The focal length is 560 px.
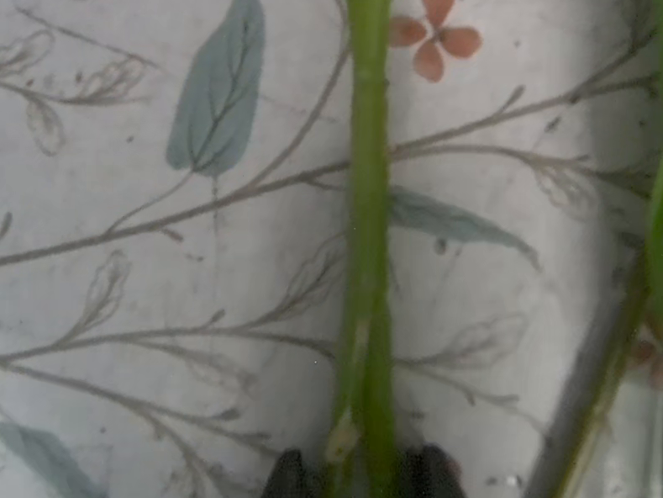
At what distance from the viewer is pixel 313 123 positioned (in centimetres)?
9.2

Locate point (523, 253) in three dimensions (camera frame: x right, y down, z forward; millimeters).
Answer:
(32, 0, 94)

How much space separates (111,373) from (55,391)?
1.0cm

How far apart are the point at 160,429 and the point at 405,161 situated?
2.40 inches

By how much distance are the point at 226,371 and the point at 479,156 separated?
0.181ft

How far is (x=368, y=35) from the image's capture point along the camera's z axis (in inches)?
3.43

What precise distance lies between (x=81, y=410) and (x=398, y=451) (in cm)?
5.5

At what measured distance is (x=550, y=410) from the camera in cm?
10.0

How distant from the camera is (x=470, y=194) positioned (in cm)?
9.3

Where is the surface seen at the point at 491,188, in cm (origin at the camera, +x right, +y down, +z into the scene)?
(2.7, -1.0, 9.2)

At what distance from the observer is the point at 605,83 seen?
0.286 feet

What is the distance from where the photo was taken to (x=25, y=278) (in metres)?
0.10

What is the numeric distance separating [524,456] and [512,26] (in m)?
0.07

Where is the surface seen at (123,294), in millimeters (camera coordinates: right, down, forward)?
(-35, 6, 101)

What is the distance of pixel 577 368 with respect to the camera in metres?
0.10

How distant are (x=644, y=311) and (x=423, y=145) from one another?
0.148 feet

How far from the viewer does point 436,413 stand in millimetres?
101

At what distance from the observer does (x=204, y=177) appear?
9.5 centimetres
